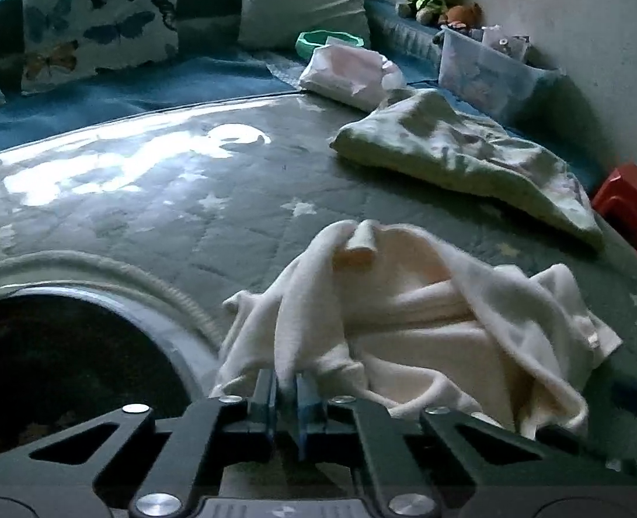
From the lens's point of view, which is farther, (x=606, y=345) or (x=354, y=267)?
(x=606, y=345)

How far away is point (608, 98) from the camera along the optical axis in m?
1.239

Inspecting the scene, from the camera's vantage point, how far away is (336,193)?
38.5cm

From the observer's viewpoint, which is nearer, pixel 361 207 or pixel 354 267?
pixel 354 267

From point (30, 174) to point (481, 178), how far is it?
1.442 ft

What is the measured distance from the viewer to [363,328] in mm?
217

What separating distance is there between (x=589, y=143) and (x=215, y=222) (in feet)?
5.147

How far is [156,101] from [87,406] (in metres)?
1.175

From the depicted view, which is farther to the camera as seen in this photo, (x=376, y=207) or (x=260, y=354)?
(x=376, y=207)

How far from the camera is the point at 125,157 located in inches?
15.04

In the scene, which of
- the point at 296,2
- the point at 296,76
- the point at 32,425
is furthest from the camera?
the point at 296,2

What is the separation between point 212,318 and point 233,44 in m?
1.689

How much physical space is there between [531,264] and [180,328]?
298 millimetres

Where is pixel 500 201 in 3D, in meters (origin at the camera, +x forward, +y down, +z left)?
(0.428, -0.061, -0.193)

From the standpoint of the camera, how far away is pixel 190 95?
1.238 m

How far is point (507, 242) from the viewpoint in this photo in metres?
0.377

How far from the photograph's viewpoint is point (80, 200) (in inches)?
12.91

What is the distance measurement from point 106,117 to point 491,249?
111.2 centimetres

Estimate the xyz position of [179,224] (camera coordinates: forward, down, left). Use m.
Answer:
(0.325, -0.027, 0.107)

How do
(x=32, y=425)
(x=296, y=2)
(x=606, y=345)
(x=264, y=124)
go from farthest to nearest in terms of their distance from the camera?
(x=296, y=2)
(x=264, y=124)
(x=606, y=345)
(x=32, y=425)

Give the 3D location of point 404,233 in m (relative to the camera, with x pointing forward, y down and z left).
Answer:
(0.237, -0.014, -0.047)

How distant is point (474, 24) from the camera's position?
155.3 cm

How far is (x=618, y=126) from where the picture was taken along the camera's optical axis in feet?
4.070
